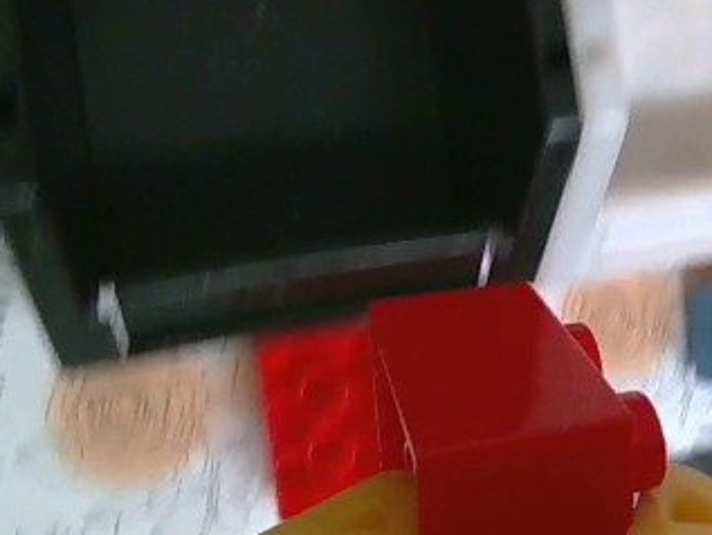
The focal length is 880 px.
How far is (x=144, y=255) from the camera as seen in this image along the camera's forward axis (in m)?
0.248

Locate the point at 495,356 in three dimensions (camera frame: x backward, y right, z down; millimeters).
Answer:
(-88, 14, 9)

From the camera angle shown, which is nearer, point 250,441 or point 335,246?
point 335,246

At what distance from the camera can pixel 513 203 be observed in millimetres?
216

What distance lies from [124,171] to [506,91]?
10.6 cm

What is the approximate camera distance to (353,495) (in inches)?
3.47

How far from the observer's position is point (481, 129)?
229 mm

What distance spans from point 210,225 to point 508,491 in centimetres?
18.6

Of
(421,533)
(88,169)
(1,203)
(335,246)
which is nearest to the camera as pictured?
(421,533)

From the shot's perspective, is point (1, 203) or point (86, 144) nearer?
point (1, 203)

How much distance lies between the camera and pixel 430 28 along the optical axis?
0.257 meters

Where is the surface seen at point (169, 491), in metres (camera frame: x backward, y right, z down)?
(-0.255, -0.049, 0.060)

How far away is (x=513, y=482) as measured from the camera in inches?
2.95

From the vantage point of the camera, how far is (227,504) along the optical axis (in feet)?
0.847

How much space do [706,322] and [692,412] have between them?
0.113ft

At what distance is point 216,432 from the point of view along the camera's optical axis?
0.257 metres

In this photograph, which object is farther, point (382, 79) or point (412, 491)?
point (382, 79)

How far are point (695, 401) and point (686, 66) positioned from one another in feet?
0.369

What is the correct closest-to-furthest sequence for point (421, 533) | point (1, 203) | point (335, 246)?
point (421, 533)
point (1, 203)
point (335, 246)

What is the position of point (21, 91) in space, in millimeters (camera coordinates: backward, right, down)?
(-174, -62, -33)

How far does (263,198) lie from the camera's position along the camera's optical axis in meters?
0.253

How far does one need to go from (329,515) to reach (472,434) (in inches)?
0.71

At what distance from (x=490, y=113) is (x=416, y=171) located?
0.143ft
